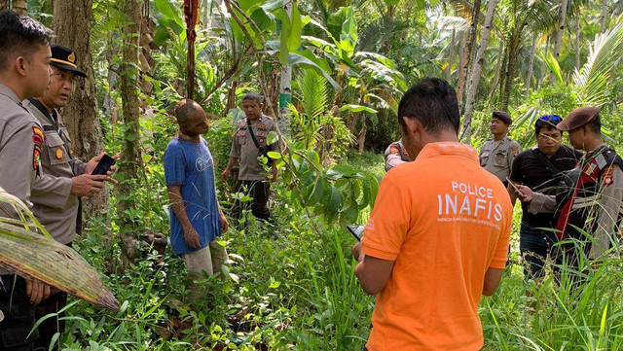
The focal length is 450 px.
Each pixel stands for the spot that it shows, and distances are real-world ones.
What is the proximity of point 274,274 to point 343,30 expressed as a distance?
447 cm

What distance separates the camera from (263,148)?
18.3ft

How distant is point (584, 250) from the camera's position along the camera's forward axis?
340 centimetres

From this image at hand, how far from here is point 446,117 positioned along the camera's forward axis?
5.45 feet

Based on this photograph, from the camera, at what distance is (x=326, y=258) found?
381 cm

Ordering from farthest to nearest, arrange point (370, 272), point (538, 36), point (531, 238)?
point (538, 36), point (531, 238), point (370, 272)

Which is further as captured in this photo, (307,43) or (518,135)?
(518,135)

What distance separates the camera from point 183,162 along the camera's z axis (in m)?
3.28

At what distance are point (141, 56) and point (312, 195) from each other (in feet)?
12.6

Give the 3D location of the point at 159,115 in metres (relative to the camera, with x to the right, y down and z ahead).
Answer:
(-1.60, -0.63, 4.70)

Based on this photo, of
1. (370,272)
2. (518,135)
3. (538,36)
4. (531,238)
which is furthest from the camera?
(538,36)

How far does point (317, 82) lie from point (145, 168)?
4.64 m

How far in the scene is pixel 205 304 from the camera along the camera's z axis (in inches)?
129

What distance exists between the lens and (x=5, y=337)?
6.71 feet

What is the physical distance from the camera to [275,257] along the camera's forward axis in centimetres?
375

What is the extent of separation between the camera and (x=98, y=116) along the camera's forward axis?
3672mm

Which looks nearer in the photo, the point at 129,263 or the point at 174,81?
the point at 129,263

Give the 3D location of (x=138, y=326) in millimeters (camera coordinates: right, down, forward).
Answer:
(-994, 868, 2576)

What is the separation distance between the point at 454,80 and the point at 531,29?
19.5 metres

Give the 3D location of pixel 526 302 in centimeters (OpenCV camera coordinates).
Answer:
(143, 85, 298)

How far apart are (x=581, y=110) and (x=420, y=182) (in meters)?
2.48

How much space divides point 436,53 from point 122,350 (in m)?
42.7

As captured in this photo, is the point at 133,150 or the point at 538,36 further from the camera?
the point at 538,36
